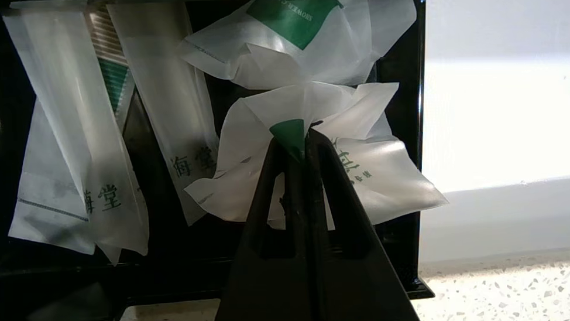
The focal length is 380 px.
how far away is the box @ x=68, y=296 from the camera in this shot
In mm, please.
161
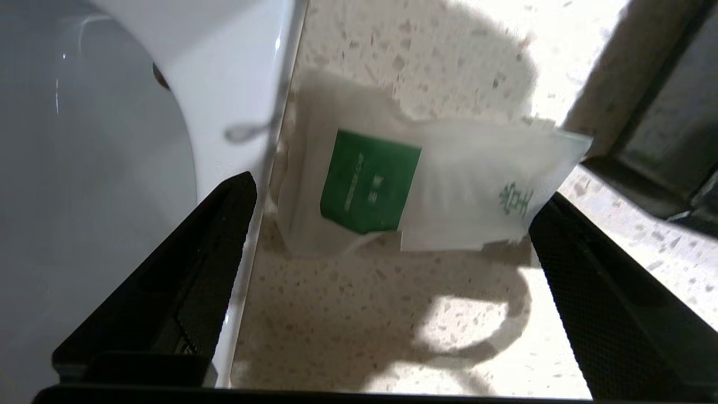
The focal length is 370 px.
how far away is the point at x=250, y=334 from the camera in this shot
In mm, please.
176
